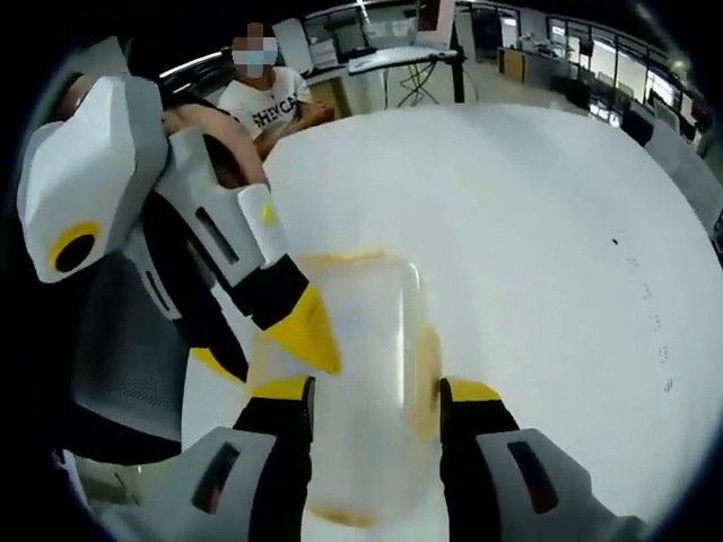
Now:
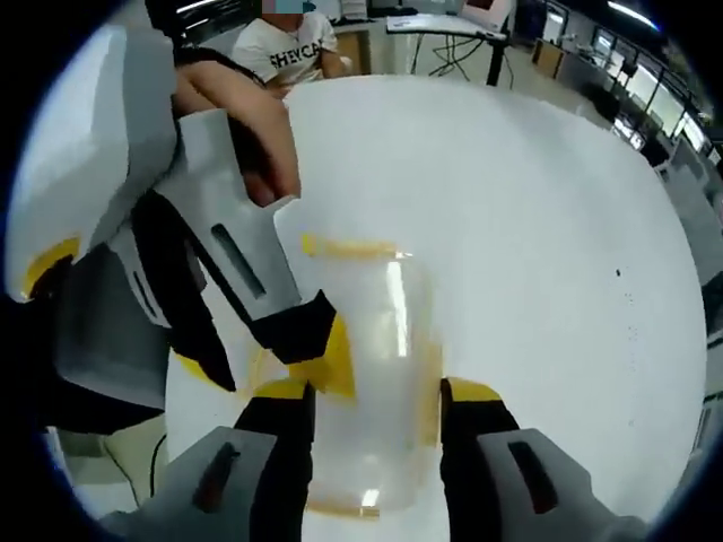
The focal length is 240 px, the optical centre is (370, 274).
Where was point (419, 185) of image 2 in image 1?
[396, 202]
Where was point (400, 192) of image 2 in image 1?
[379, 211]
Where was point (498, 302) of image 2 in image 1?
[487, 290]
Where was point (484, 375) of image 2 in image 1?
[484, 364]
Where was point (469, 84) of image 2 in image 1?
[437, 106]
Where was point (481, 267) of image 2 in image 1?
[464, 261]
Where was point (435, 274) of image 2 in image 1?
[419, 276]
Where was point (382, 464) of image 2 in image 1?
[389, 472]
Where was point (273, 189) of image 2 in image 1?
moved
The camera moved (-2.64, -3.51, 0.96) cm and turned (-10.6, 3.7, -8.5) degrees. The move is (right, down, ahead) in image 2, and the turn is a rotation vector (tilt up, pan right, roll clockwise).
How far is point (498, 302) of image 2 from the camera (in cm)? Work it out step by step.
Match in image 1: (487, 290)
Lens distortion: too large to triangulate
Depth: about 20.6 cm
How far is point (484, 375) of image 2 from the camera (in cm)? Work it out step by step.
Match in image 1: (484, 364)
Lens distortion: too large to triangulate
Depth: about 18.1 cm
